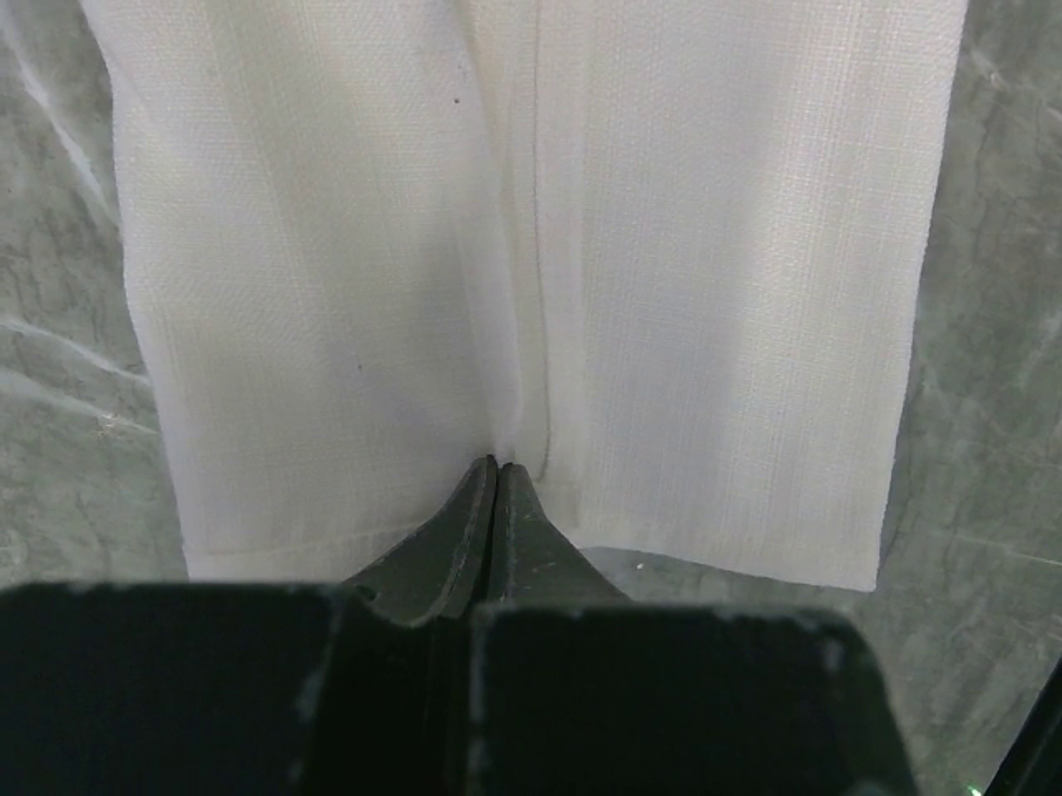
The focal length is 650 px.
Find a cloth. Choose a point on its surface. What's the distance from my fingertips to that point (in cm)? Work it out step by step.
Where the fingertips would meet: at (502, 479), depth ≈ 14.9 cm
Cloth: at (603, 241), depth ≈ 14.2 cm
Ahead = object depth − fingertip depth = 14.2 − 14.9 = -0.7 cm
Right of the fingertips ≈ 2.2 cm
Down from the fingertips ≈ -5.3 cm
Total distance = √(ahead² + right² + down²) = √((-0.7)² + 2.2² + (-5.3)²) = 5.8 cm
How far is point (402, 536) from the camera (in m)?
0.15
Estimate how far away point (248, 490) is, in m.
0.15
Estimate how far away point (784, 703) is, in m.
0.03
